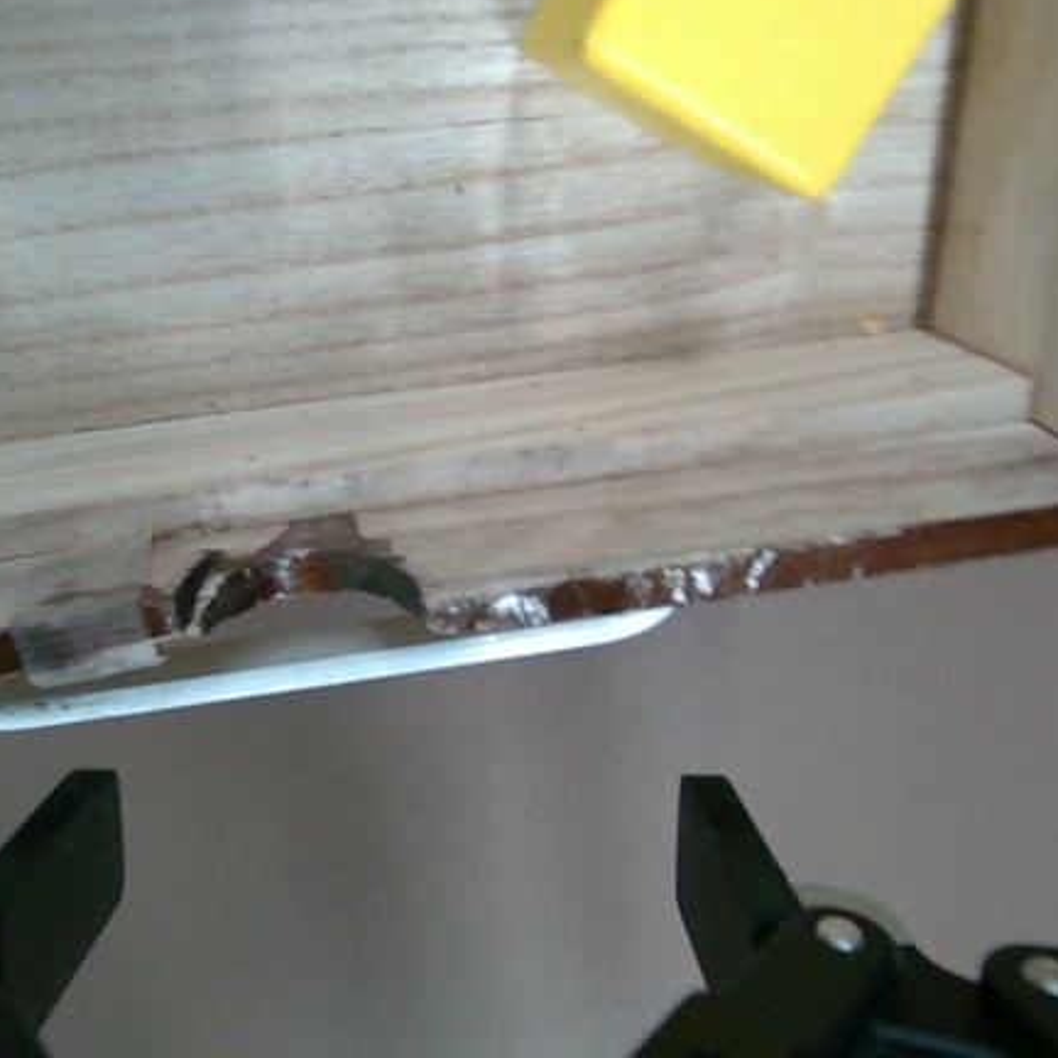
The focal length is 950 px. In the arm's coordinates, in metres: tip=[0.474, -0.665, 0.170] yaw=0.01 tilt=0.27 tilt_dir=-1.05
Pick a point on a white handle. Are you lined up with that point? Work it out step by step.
White handle: pixel (300, 674)
Going straight down, the gripper lands at: (374, 680)
Gap right in the picture ≈ -0.017 m
Gap up in the picture ≈ 0.002 m
Picture right, in the arm's axes = (cos(yaw), sin(yaw)) = (cos(0.01), sin(0.01)) = (1.000, 0.010)
Picture up, in the arm's axes = (-sin(yaw), cos(yaw)) = (-0.010, 1.000)
Move = gap right × picture right + gap up × picture up = -0.017 × (1.000, 0.010) + 0.002 × (-0.010, 1.000) = (-0.017, 0.002) m
New position = tip + move = (0.474, -0.665) + (-0.017, 0.002) = (0.457, -0.663) m
Length of the move = √((-0.017)² + 0.002²) = 0.017 m
Lined up (within 0.02 m)? 0.017 < 0.02, so yes
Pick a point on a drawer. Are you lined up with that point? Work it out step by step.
Drawer: pixel (153, 204)
Going straight down, the gripper lands at: (374, 680)
Gap right in the picture ≈ -0.038 m
Gap up in the picture ≈ 0.105 m
Picture right, in the arm's axes = (cos(yaw), sin(yaw)) = (cos(0.01), sin(0.01)) = (1.000, 0.010)
Picture up, in the arm's axes = (-sin(yaw), cos(yaw)) = (-0.010, 1.000)
Move = gap right × picture right + gap up × picture up = -0.038 × (1.000, 0.010) + 0.105 × (-0.010, 1.000) = (-0.039, 0.105) m
New position = tip + move = (0.474, -0.665) + (-0.039, 0.105) = (0.435, -0.560) m
Length of the move = √((-0.039)² + 0.105²) = 0.112 m
Lined up (within 0.02 m)? 0.112 ≥ 0.02, so no
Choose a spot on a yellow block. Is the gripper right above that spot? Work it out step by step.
Yellow block: pixel (765, 20)
Going straight down, the gripper lands at: (374, 680)
Gap right in the picture ≈ 0.062 m
Gap up in the picture ≈ 0.131 m
Picture right, in the arm's axes = (cos(yaw), sin(yaw)) = (cos(0.01), sin(0.01)) = (1.000, 0.010)
Picture up, in the arm's axes = (-sin(yaw), cos(yaw)) = (-0.010, 1.000)
Move = gap right × picture right + gap up × picture up = 0.062 × (1.000, 0.010) + 0.131 × (-0.010, 1.000) = (0.061, 0.132) m
New position = tip + move = (0.474, -0.665) + (0.061, 0.132) = (0.535, -0.533) m
Length of the move = √(0.061² + 0.132²) = 0.145 m
Lined up (within 0.02 m)? 0.145 ≥ 0.02, so no
